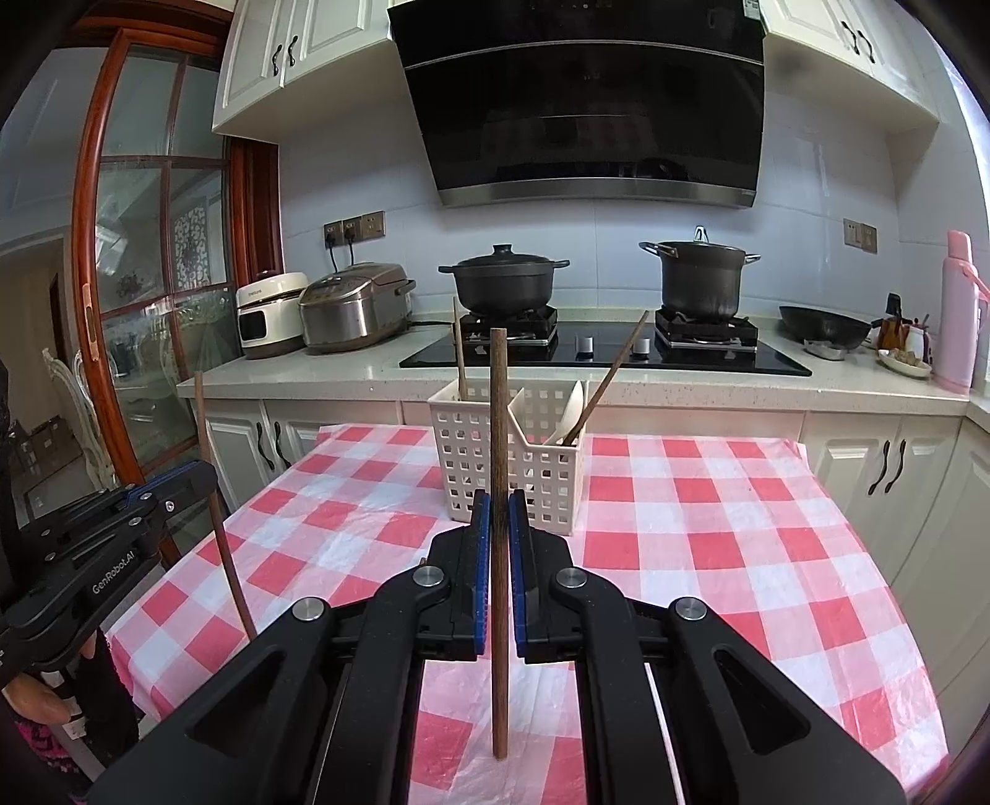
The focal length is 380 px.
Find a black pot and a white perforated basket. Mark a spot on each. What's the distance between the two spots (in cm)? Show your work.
Black pot: at (500, 283), depth ≈ 77.5 cm
White perforated basket: at (548, 470), depth ≈ 36.7 cm
Gap in the image plane ≈ 32.7 cm
Depth gap = 77.5 − 36.7 = 40.8 cm
Straight-line distance = √(gap in the image plane² + depth gap²) = √(32.7² + 40.8²) = 52.3 cm
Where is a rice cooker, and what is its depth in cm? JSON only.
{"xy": [270, 322], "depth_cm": 95.1}
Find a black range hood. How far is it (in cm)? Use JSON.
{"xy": [596, 99], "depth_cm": 67.8}
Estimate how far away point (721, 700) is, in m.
0.038
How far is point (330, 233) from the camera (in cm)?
118.4
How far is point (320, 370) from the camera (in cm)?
76.8
